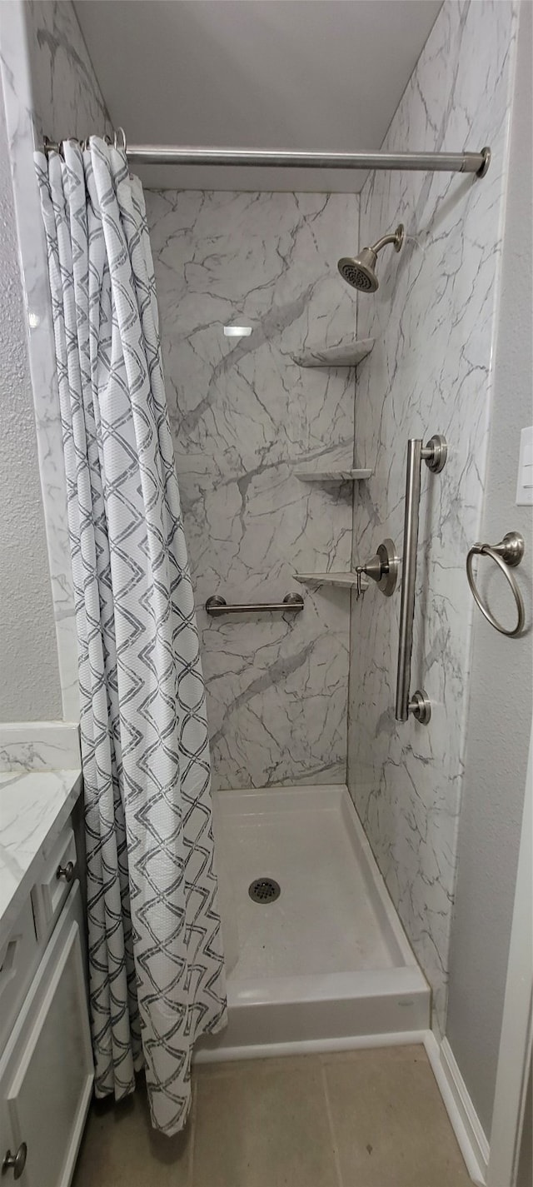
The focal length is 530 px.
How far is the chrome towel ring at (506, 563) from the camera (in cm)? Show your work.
Edges: (508, 533), (510, 638)
Real size ≈ 17.4 cm
Size in pixels = √((510 - 508)² + (638 - 533)²) = 105 px
Depth = focal length · real size / size in pixels = 530 · 17.4 / 105 = 87.8 cm
